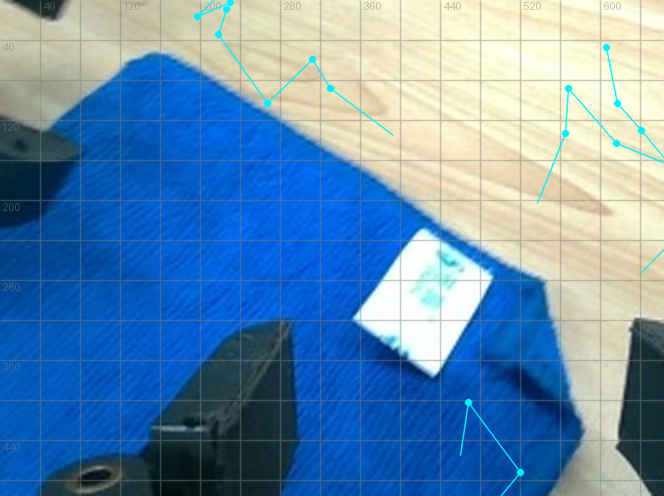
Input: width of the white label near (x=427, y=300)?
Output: Roughly 2.0 centimeters.
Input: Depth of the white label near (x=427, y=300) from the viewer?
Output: The camera is 12.7 centimeters from the white label near (x=427, y=300).
